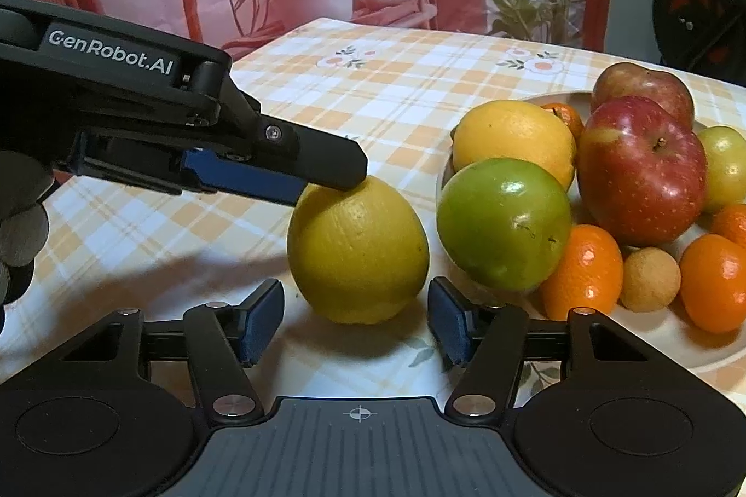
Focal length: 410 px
> I need the width of the lemon at pixel 357,248.
Options: 0.028 meters | 0.048 meters
0.048 meters
